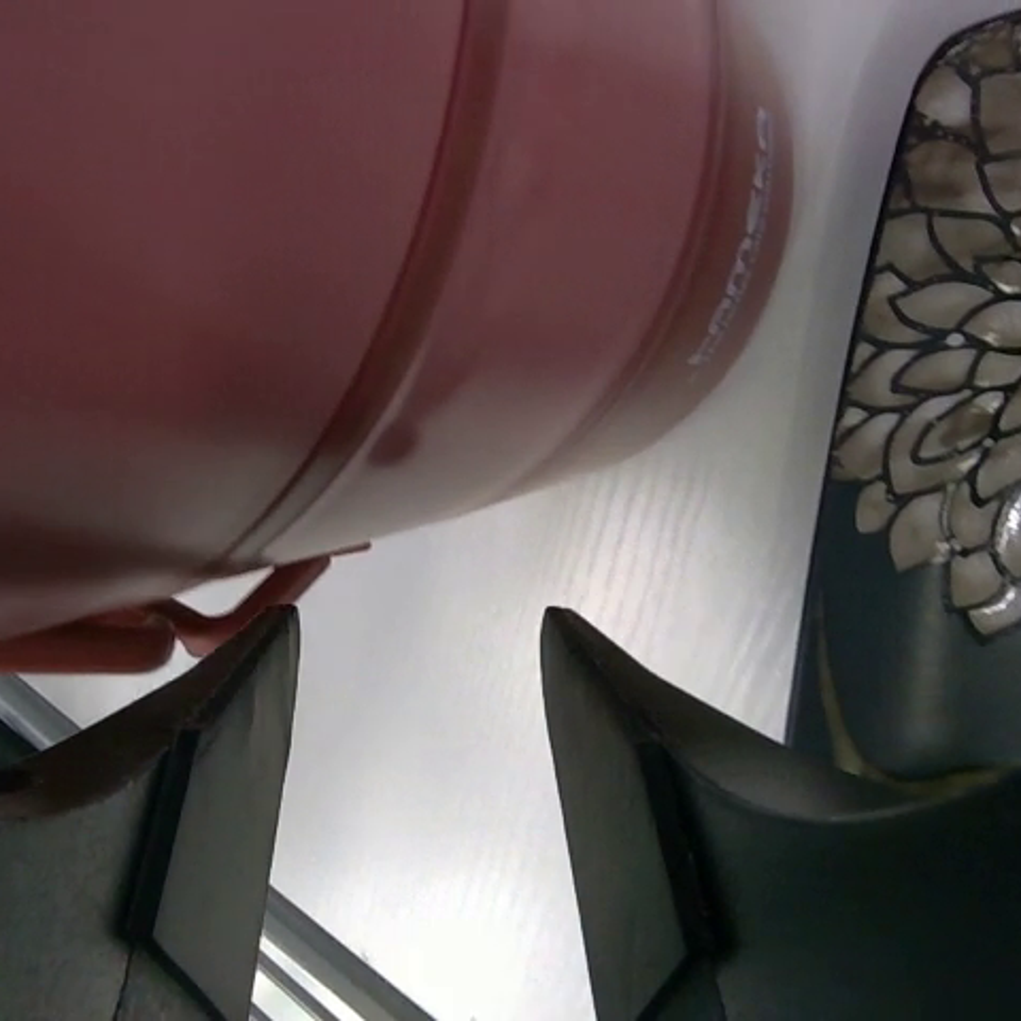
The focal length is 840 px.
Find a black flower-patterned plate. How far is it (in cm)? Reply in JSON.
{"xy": [951, 647], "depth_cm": 19.1}
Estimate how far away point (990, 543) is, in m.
0.185
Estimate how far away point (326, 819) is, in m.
0.325
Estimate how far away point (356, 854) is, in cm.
31.9
